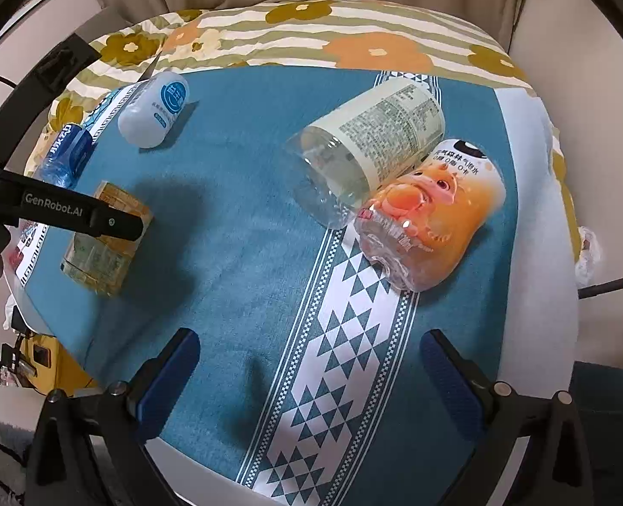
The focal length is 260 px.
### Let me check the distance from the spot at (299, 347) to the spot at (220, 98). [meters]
I get 0.275m.

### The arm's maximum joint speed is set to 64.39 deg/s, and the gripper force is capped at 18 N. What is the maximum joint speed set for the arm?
64.39 deg/s

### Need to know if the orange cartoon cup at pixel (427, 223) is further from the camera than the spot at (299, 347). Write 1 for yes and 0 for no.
0

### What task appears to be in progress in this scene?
A robot appears to be picking up or sorting plastic bottles on a covered table.

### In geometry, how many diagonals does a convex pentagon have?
A convex pentagon has five diagonals.

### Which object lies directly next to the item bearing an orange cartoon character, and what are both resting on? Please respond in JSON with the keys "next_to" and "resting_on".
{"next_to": "clear bottle with a pale printed label", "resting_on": "blue patterned cloth"}

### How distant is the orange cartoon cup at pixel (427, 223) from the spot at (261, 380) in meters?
They're about 0.133m apart.

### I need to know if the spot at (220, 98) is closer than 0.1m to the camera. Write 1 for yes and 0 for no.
0

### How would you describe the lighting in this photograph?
Indoor lighting with soft shadows

